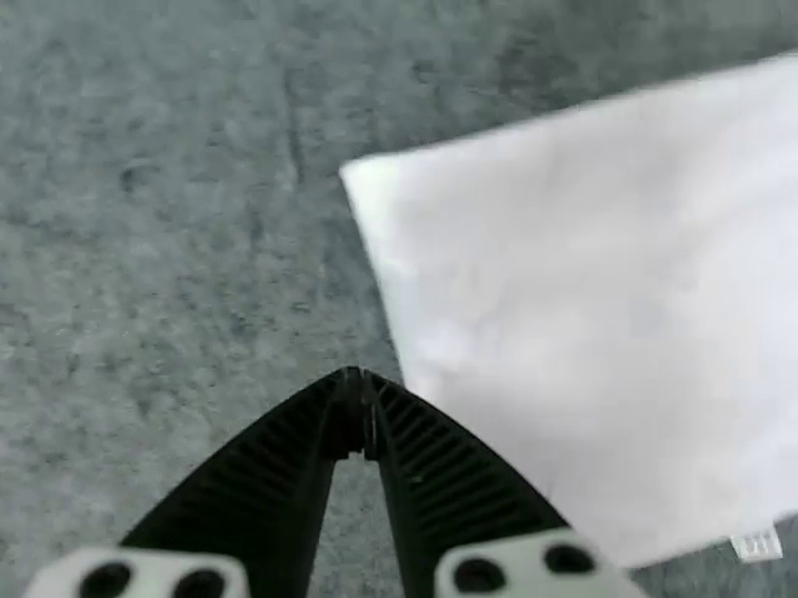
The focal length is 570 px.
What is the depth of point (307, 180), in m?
0.182
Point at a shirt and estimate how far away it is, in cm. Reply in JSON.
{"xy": [586, 300], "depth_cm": 19.3}
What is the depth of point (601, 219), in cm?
19.0
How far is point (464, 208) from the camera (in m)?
0.187
